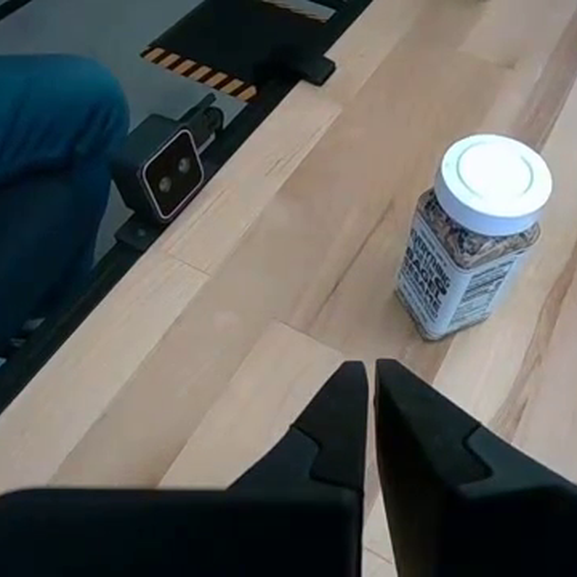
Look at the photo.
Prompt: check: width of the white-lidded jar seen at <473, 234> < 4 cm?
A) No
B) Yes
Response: A

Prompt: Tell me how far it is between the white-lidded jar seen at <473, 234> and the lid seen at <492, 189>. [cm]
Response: 1.9 cm.

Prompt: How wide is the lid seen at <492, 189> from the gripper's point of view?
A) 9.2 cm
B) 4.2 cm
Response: B

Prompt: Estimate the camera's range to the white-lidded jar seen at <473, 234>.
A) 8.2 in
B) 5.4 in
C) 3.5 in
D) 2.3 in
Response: A

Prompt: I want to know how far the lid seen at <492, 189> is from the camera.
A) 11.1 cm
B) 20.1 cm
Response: B

